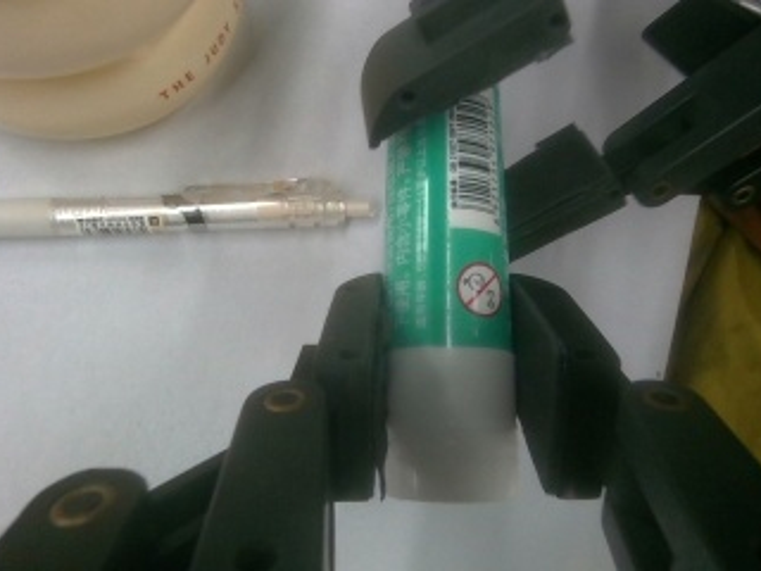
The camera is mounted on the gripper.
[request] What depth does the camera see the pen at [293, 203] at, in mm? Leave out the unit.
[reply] 164
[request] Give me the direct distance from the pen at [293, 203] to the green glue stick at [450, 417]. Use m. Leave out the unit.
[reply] 0.106
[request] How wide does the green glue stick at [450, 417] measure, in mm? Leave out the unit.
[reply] 20
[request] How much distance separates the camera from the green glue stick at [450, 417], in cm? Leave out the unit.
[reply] 7.8
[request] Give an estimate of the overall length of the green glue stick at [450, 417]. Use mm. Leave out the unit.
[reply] 65
